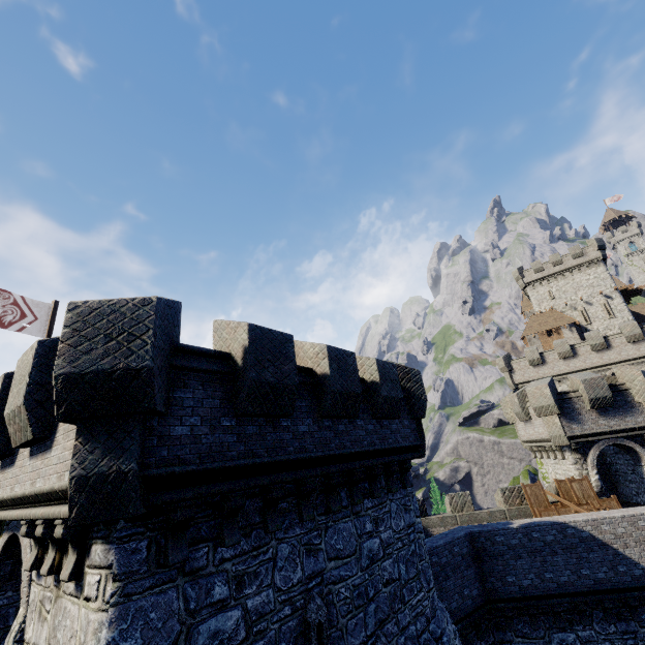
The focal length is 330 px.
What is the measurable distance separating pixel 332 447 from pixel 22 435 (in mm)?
6216

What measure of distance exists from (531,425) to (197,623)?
78.5 feet

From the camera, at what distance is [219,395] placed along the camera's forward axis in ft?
20.5

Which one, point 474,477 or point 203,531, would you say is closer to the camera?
point 203,531

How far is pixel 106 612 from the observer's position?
4.50 m

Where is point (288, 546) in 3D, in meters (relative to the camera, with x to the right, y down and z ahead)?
(-0.71, 4.66, 6.87)

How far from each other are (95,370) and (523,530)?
18.3 meters

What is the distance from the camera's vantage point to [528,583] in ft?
47.1

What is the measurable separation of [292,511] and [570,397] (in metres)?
20.6

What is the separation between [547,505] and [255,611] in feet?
62.7

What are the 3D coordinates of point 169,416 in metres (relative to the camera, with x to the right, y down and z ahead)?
(-2.51, 1.54, 5.39)

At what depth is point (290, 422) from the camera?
7431mm

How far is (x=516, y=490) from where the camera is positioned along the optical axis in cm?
1922

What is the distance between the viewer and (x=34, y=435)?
228 inches

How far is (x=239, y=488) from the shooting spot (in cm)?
600

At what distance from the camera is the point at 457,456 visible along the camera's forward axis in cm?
7988

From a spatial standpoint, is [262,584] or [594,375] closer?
[262,584]

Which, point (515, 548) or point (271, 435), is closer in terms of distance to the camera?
point (271, 435)

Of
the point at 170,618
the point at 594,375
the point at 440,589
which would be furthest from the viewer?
the point at 594,375

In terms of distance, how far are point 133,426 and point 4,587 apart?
7426 millimetres

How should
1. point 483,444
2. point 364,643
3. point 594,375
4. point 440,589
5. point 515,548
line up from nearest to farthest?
1. point 364,643
2. point 440,589
3. point 515,548
4. point 594,375
5. point 483,444

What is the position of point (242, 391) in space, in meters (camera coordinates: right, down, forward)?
(-1.54, 1.33, 6.32)

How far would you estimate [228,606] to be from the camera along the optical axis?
5.58m
